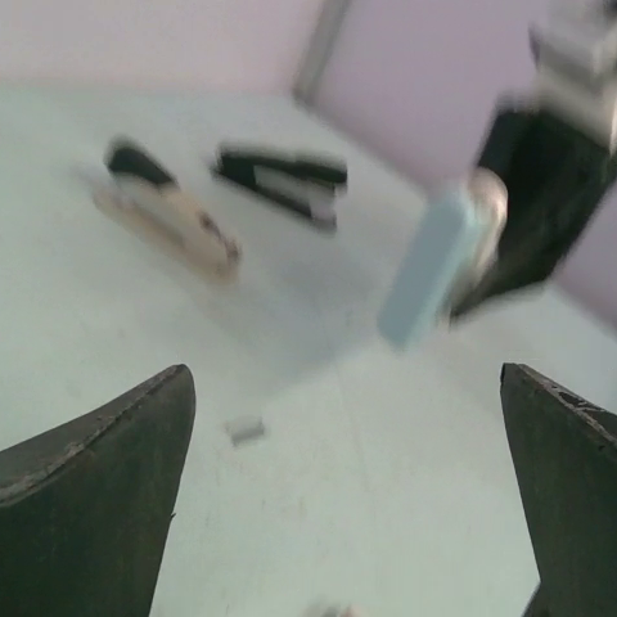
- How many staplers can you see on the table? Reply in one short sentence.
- I can see two staplers on the table.
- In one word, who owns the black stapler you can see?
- Unknown
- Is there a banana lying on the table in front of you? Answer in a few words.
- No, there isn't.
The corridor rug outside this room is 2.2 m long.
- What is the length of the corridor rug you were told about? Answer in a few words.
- 2.2 m
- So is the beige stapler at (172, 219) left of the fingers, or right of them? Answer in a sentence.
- Relative to the end effector, the beige stapler at (172, 219) falls on the left.
